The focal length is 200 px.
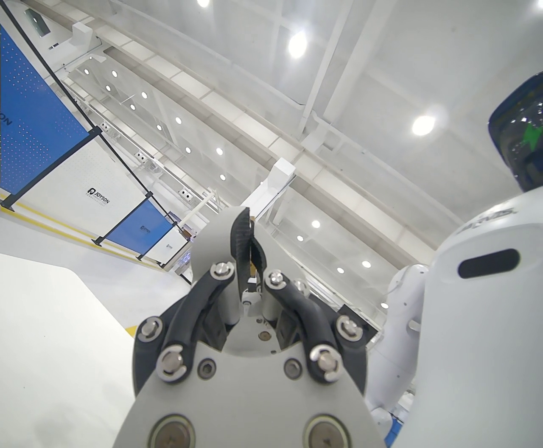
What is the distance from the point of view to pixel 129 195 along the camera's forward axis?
2980mm

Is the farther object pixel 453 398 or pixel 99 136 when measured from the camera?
pixel 99 136

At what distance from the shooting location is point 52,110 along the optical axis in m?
1.572

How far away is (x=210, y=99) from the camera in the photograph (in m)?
4.411

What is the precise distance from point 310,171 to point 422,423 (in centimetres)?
419.6

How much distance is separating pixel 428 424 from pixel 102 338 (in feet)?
1.984

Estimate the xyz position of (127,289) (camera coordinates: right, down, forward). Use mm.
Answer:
(-1650, 804, 2532)

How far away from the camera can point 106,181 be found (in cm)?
251.0

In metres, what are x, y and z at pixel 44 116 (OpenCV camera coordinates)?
(-1.803, -0.935, 1.552)

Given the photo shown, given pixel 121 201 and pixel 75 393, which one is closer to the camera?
pixel 75 393

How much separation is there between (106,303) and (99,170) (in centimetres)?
154.4

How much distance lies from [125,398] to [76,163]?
101.57 inches

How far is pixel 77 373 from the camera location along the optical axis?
32.3 cm

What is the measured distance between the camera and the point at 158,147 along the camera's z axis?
265.69 inches

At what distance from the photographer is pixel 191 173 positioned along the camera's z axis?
6.698m

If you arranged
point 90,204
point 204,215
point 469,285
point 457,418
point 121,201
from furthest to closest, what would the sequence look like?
point 204,215 > point 121,201 > point 90,204 > point 469,285 > point 457,418

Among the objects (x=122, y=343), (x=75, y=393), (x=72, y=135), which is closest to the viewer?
(x=75, y=393)

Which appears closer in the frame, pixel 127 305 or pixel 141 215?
pixel 127 305

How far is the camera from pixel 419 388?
216 millimetres

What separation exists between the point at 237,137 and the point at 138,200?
2719 millimetres

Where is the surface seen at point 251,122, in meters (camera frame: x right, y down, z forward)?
(-0.123, -2.223, 4.286)

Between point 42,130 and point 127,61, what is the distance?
17.637 ft

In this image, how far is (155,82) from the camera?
500.4cm
